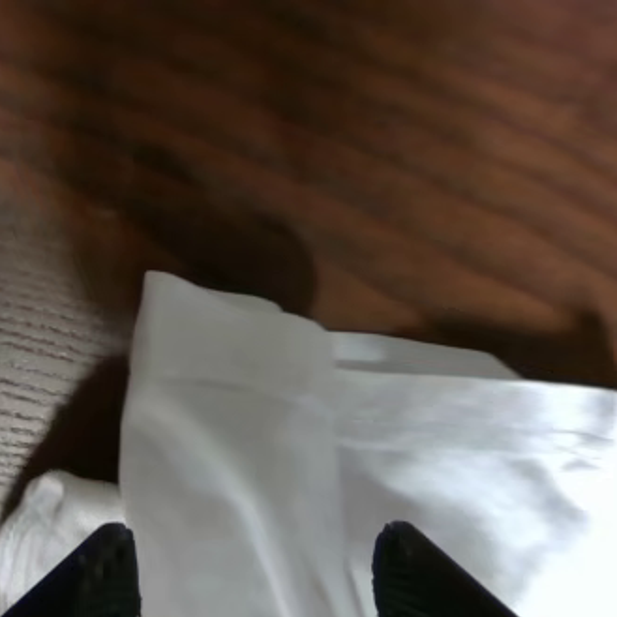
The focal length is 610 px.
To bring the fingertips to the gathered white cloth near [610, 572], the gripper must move ten centimetres right, six centimetres down and five centimetres forward.
